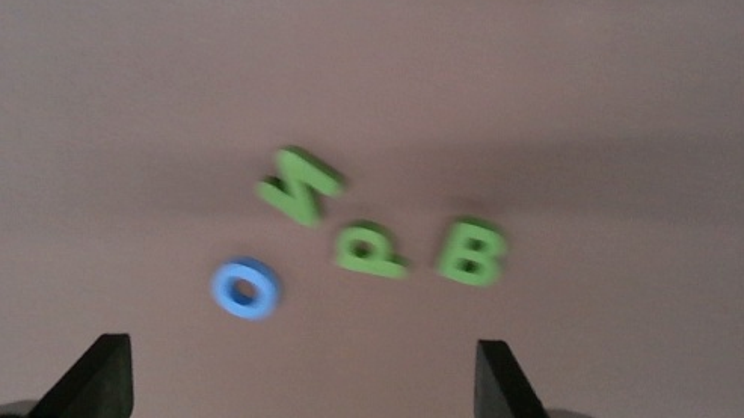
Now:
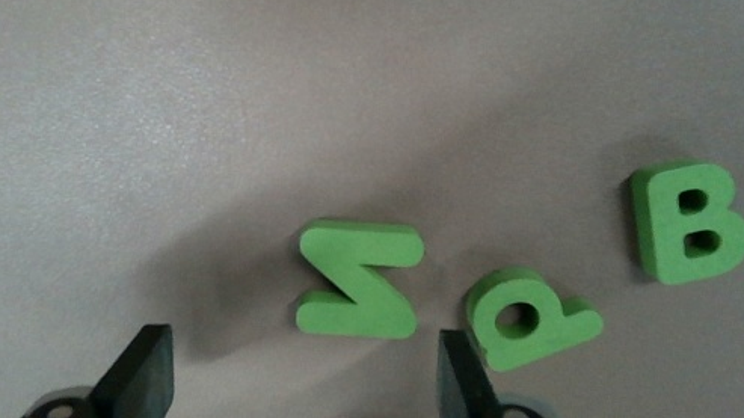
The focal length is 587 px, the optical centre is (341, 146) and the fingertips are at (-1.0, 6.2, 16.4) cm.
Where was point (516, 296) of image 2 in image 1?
[368, 238]
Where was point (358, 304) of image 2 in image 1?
[293, 198]
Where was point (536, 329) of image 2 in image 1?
[367, 258]
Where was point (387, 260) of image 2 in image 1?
[316, 186]
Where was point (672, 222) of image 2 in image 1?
[460, 248]
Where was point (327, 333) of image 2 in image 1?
[269, 201]
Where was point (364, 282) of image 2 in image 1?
[300, 190]
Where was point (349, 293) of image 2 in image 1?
[290, 191]
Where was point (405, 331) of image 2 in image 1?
[307, 223]
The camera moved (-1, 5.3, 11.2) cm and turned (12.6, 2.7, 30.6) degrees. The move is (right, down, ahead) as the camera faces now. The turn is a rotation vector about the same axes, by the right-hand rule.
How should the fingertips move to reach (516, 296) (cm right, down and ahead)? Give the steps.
In image 1: (368, 238)
Lens distortion: small
With the camera's turn undone = (368, 238) rotated by (-12.6, -2.7, -30.6) degrees = (423, 349)
Disparity in x = 423 − 516 = -93 px
Pixels from centre = 423 − 341 = 82 px
Depth = (focal length × move right − pixels from centre × move ahead) / disparity = (587 × (-1) − 82 × 11.2) / (-93) = (-587 − 918.4) / (-93) = -1505.4 / (-93) = 16.2 cm
Right of the camera = (x − centre x) × depth / focal length = (516 − 341) × 16.2 / 587 = 4.8 cm
Down from the camera = (y − centre y) × depth / focal length = (296 − 146) × 16.2 / 587 = 4.1 cm
From the fingertips = (right, down, depth) − fingertips = (4.8, 4.1, 16.2) − (-1.0, 6.2, 16.4) = (5.8, -2.1, -0.2) cm
Between the fingers? no
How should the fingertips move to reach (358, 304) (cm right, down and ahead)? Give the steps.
In image 1: (293, 198)
Lens distortion: small
With the camera's turn undone = (293, 198) rotated by (-12.6, -2.7, -30.6) degrees = (333, 353)
Disparity in y = 353 − 304 = 49 px
Pixels from centre = 353 − 146 = 207 px
Depth = (focal length × move down − pixels from centre × move ahead) / disparity = (587 × 5.3 − 207 × 11.2) / 49 = (3111.1 − 2318.4) / 49 = 792.7 / 49 = 16.2 cm
Right of the camera = (x − centre x) × depth / focal length = (358 − 341) × 16.2 / 587 = 0.5 cm
Down from the camera = (y − centre y) × depth / focal length = (304 − 146) × 16.2 / 587 = 4.4 cm
From the fingertips = (right, down, depth) − fingertips = (0.5, 4.4, 16.2) − (-1.0, 6.2, 16.4) = (1.5, -1.8, -0.2) cm
Between the fingers? no
